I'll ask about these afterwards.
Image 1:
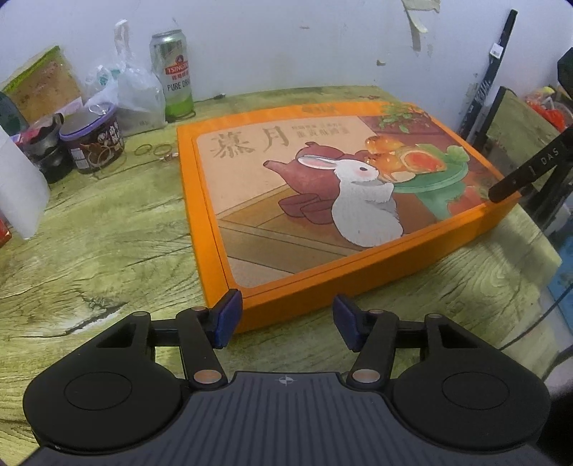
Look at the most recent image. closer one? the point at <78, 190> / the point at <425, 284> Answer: the point at <425, 284>
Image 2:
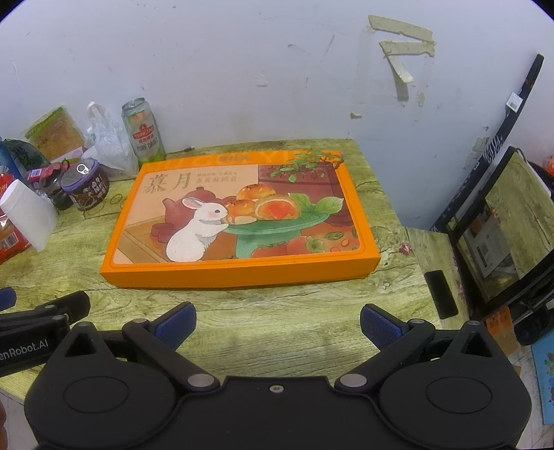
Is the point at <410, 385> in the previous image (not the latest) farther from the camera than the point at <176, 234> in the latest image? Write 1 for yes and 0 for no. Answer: 0
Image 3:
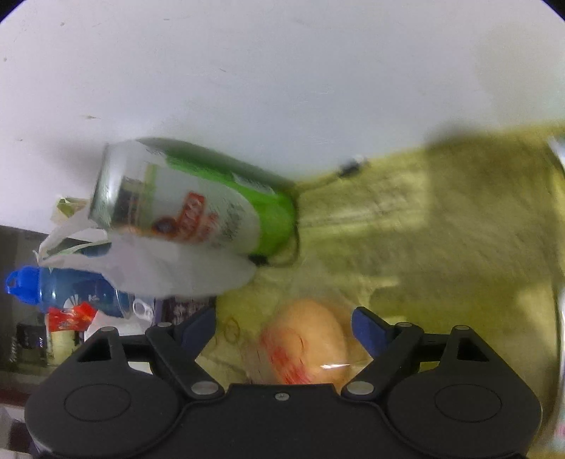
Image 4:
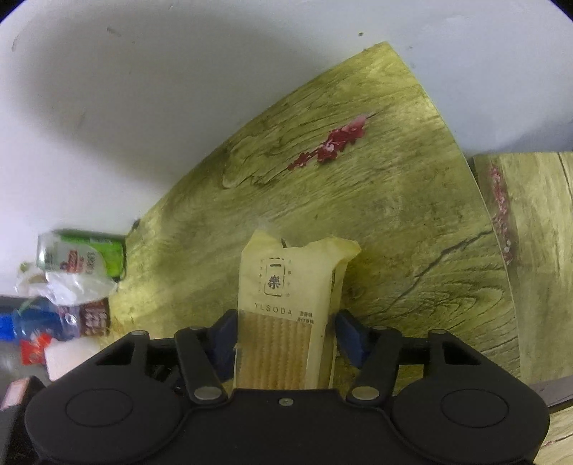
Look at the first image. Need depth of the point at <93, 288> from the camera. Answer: 0.218 meters
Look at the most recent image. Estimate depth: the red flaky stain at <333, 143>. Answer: 0.183 meters
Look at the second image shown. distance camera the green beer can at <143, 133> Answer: 0.476 meters
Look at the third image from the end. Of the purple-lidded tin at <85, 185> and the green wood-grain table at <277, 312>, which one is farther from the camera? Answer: the purple-lidded tin
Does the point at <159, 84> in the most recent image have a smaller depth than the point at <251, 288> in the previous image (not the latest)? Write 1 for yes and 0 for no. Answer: 1
